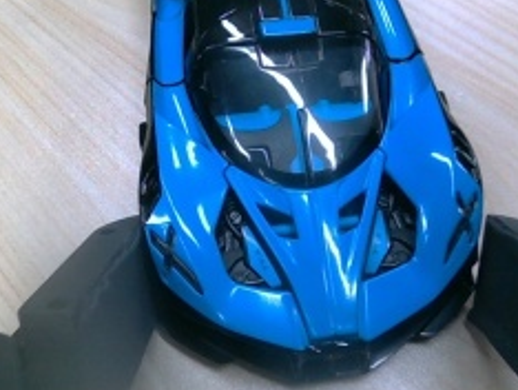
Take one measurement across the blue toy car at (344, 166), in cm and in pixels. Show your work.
Actual span ~ 6.1 cm
Edge pixels: (142, 166), (477, 166)
Apparent span = 477 - 142 = 335 px
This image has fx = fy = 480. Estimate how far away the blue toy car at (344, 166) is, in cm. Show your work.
Distance = focal length * actual span / apparent span = 480 * 6.1 / 335 = 8.7 cm
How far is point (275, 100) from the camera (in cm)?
9.8
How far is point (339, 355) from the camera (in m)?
0.087
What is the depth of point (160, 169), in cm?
9.1
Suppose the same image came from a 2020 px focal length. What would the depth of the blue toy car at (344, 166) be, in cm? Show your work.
Distance = focal length * actual span / apparent span = 2020 * 6.1 / 335 = 36.8 cm
